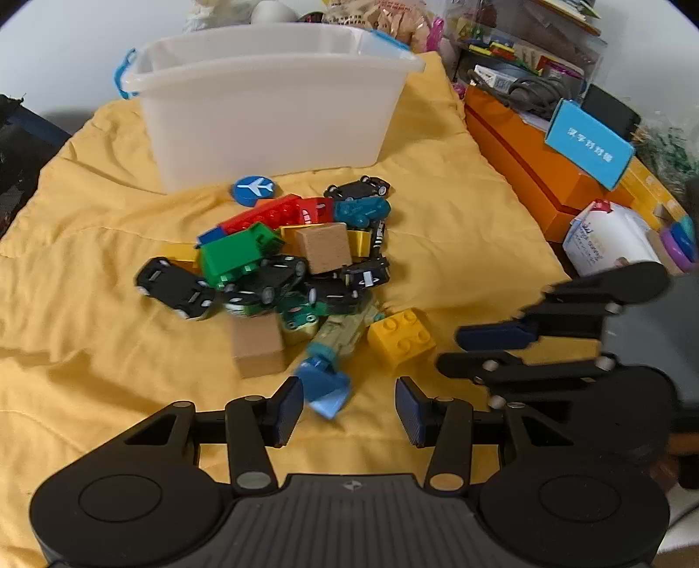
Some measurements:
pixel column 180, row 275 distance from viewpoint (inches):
7.5
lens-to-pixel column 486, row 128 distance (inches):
14.1
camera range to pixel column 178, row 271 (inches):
7.5
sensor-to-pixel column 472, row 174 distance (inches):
13.4
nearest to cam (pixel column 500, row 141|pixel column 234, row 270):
pixel column 234, row 270
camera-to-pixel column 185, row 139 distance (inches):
8.8
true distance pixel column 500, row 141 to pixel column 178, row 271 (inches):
15.2
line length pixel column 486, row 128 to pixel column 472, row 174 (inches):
3.8
